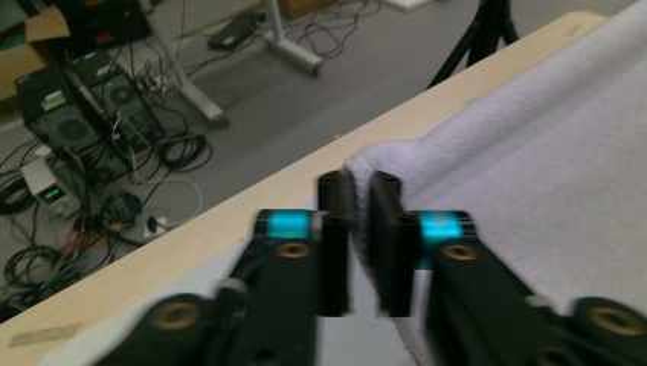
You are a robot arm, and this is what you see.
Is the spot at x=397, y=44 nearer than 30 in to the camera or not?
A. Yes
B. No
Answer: B. No
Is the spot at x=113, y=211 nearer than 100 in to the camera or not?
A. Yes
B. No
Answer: A. Yes
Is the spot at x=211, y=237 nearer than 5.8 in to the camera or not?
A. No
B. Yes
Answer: A. No
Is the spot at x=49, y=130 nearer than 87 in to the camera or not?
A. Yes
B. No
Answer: A. Yes
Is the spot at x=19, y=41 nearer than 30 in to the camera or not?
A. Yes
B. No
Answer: B. No
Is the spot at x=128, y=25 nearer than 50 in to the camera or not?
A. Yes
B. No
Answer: B. No
